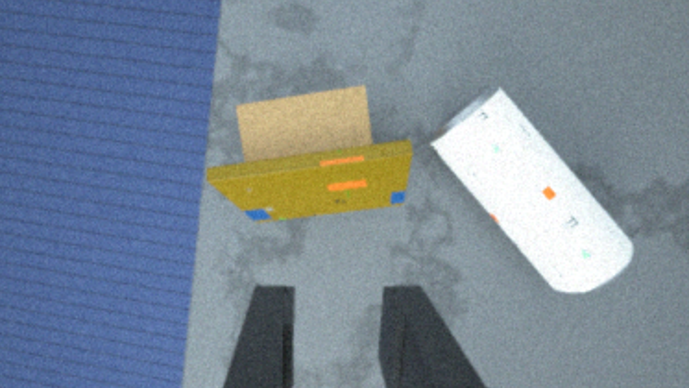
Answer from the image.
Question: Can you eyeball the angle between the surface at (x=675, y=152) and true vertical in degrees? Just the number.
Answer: 90

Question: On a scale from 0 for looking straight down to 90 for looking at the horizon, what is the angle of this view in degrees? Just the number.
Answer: 7

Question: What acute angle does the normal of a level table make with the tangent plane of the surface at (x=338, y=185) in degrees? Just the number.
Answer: 25

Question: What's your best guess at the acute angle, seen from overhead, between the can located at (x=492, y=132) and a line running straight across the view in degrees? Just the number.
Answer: 50

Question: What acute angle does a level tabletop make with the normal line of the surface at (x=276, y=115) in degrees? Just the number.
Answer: 90

